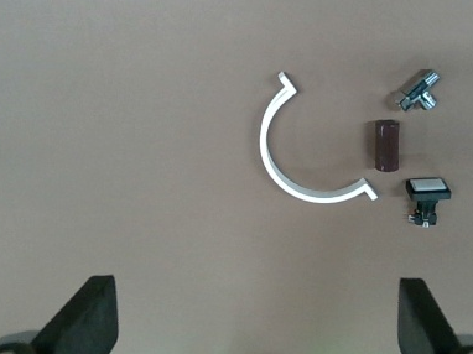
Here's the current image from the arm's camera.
to reach the dark cylinder the gripper should move how much each direction in its frame
In inches, please. Use a full sentence.
Answer: The end effector reaches the dark cylinder with its fingertips after moving 5.2 inches right, 0.8 inches up and 16.8 inches forward.
